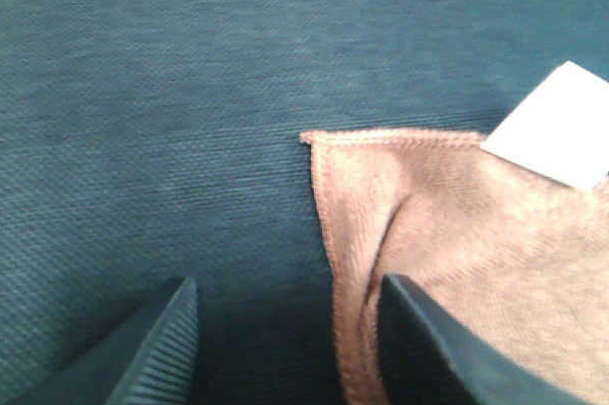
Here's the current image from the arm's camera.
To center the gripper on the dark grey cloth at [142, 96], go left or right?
Left
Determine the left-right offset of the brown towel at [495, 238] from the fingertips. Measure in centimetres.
6.2 cm right
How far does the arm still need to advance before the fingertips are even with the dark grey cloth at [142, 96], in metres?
0.056 m
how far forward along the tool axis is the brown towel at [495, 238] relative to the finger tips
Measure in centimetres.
2.8 cm
